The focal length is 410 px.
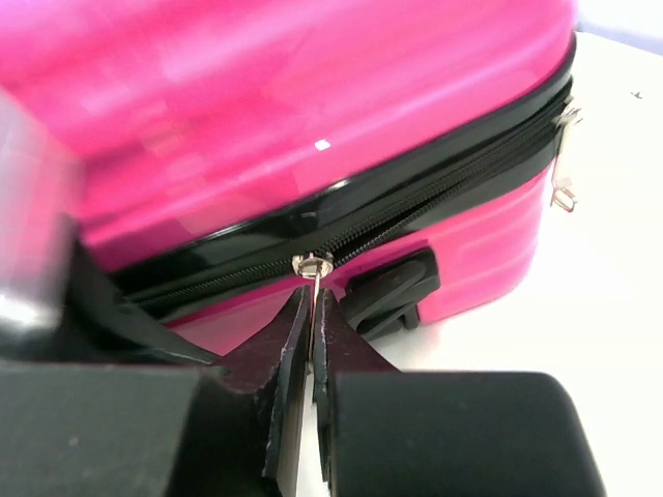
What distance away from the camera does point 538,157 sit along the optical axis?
156 millimetres

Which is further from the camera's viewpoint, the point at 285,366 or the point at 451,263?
the point at 451,263

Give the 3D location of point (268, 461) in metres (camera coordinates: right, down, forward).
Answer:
(-0.010, 0.032, 0.062)

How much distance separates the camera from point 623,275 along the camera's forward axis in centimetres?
23.5

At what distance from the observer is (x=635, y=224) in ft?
0.837

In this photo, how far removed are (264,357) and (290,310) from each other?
36mm

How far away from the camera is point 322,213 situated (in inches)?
5.72

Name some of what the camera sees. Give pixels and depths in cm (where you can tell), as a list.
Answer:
- black handle mount (394,295)
- black zipper (445,198): 15.6 cm

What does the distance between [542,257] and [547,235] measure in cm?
2.0

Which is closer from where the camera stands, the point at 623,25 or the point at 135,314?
the point at 135,314

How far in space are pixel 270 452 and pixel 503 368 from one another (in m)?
0.193

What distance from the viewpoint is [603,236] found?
0.841 feet

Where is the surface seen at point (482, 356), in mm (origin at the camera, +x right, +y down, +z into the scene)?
(85, 58, 228)

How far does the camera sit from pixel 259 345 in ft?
0.302

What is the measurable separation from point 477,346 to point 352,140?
156 mm

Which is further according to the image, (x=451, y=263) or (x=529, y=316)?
(x=529, y=316)

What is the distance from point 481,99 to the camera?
0.440ft

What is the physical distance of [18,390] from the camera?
0.032 metres
